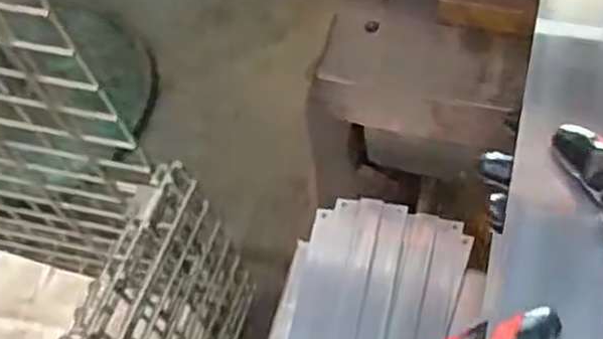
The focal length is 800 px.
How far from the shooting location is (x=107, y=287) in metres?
0.759

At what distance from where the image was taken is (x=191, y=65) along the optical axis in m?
1.419

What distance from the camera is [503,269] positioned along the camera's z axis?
0.434 meters

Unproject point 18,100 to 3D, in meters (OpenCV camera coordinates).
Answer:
(-0.242, -0.063, 0.742)

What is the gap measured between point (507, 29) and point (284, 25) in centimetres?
97.1

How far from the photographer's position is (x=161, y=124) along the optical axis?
1.402m

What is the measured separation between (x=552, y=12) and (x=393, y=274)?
0.255 m

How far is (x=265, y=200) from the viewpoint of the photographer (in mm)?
1389

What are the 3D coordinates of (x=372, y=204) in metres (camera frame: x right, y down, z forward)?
(0.063, 0.029, 0.683)

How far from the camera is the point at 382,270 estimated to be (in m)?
0.652

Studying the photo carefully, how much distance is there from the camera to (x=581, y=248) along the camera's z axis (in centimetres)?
42.6

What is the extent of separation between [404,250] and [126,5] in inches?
42.80

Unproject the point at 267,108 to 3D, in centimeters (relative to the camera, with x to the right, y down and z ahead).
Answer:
(-5.4, -10.7, 139.6)

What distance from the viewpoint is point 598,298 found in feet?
1.356

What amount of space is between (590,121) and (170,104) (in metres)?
1.033

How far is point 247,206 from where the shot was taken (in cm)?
138.7
